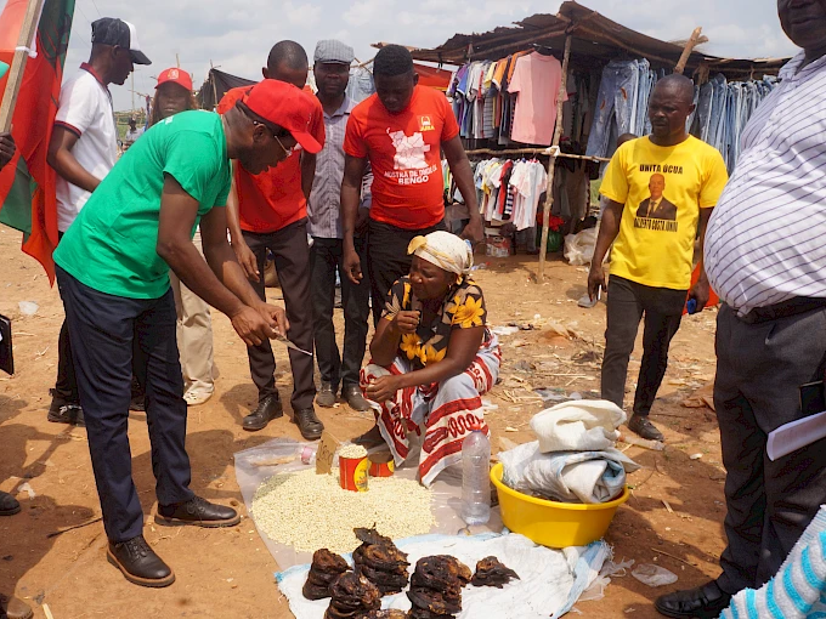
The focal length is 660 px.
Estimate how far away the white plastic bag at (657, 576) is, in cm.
307.6
